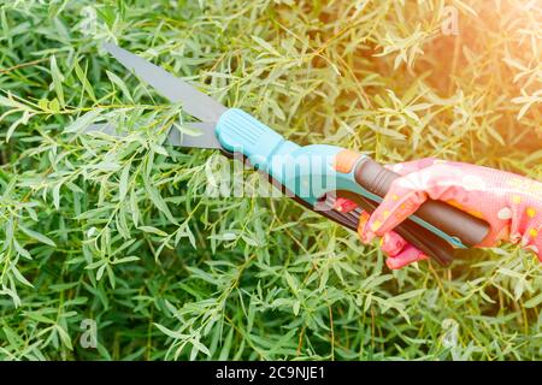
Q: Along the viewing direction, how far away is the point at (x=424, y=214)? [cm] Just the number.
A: 97.6
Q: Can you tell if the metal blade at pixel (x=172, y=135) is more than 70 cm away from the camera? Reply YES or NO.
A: YES
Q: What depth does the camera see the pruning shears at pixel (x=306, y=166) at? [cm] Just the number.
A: 101.4
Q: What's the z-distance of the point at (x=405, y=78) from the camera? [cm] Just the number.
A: 133.8
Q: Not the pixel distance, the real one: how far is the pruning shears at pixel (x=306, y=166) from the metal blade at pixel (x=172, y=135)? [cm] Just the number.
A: 14.7
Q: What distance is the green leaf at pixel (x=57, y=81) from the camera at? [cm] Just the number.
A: 111.3
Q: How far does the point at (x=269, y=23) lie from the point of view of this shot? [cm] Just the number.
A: 128.5
